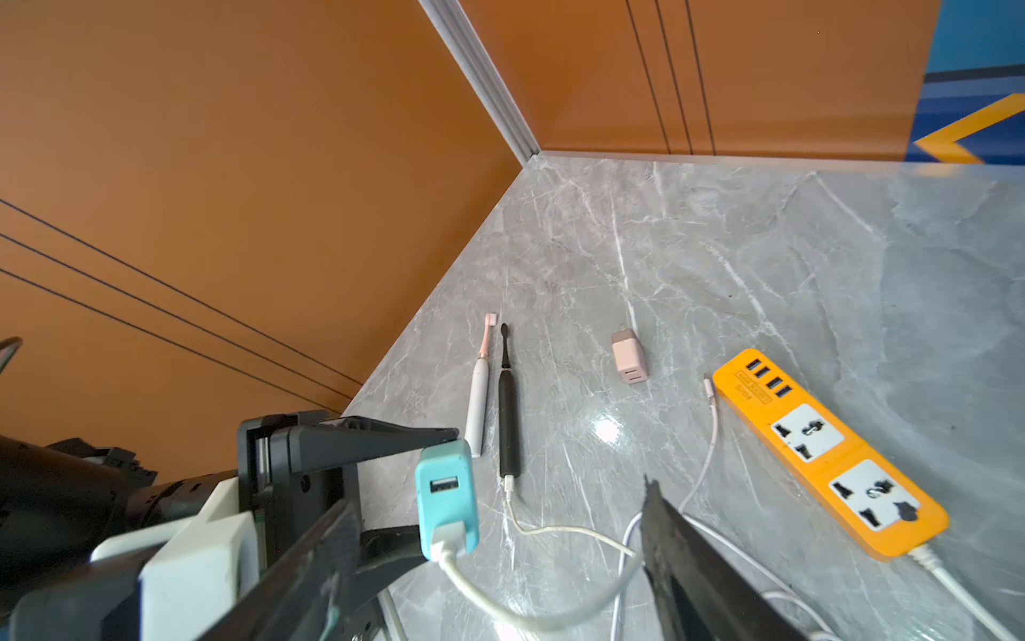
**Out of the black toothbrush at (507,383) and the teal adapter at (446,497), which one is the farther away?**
black toothbrush

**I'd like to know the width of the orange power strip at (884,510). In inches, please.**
2.1

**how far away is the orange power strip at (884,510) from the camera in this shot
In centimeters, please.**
24.8

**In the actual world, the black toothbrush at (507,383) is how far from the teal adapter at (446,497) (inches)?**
13.7

